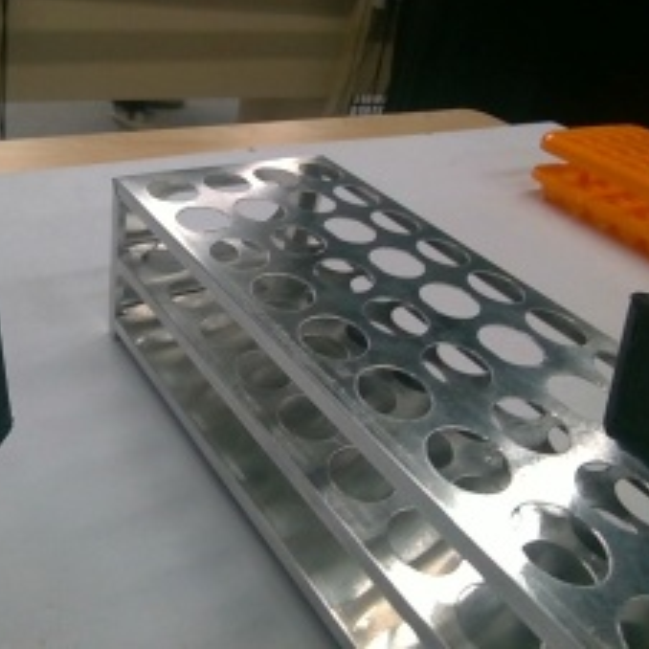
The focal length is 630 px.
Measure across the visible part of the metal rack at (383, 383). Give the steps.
Actual size ~ 11.5 cm
Edge pixels: (277, 550), (586, 326)
Size in pixels = sqrt((586 - 277)**2 + (550 - 326)**2) = 382 px
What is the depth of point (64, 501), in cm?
19.4
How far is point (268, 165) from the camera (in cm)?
26.0
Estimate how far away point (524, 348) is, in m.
0.18
